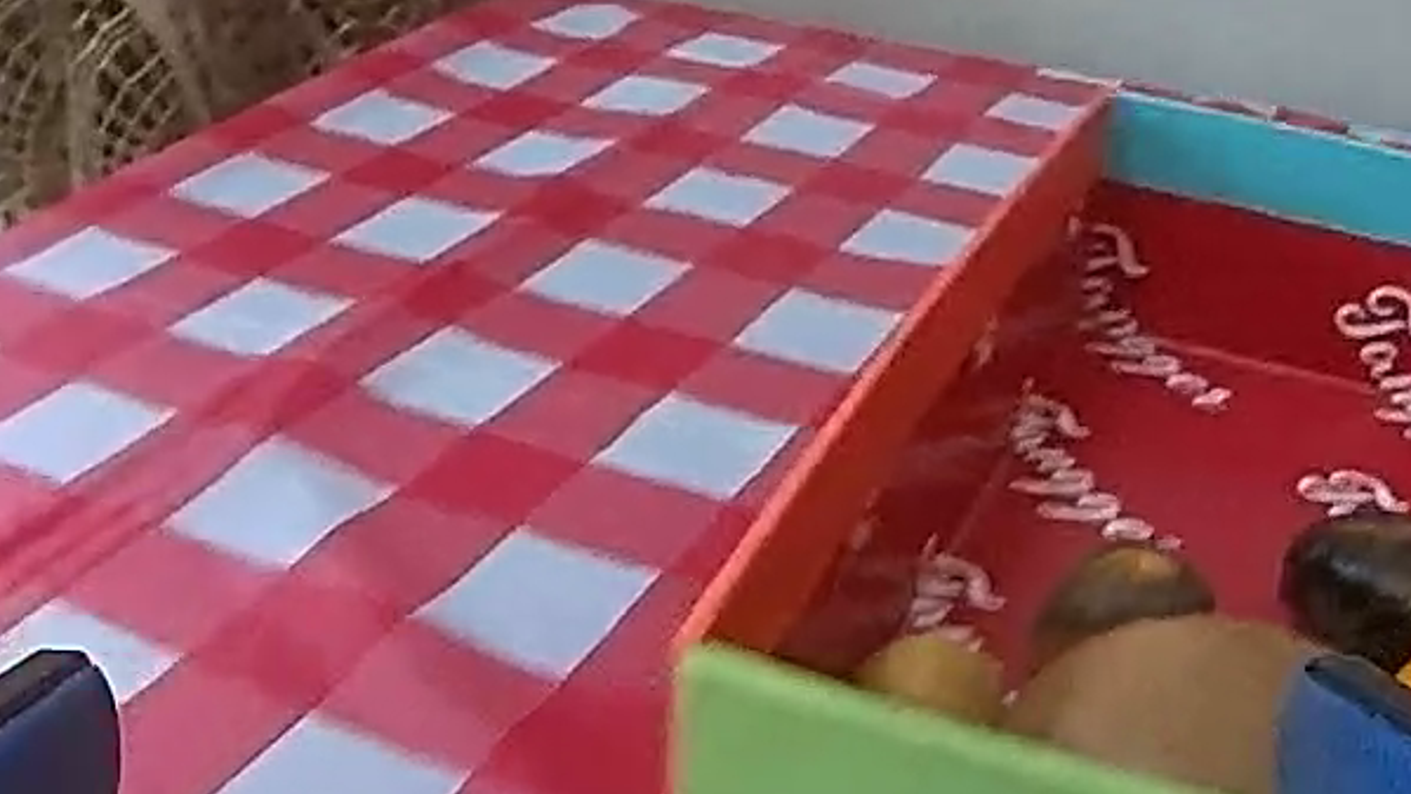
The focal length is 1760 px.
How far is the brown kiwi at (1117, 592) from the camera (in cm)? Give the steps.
True size ≈ 2.7 cm
Edge pixels: (1033, 622), (1193, 567)
Size in pixels = √((1193 - 1033)² + (622 - 567)²) = 169 px
Depth = focal length · true size / size in pixels = 1760 · 2.7 / 169 = 28.1 cm
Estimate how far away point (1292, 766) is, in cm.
13.5
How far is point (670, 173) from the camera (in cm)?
50.5
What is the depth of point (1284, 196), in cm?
38.8
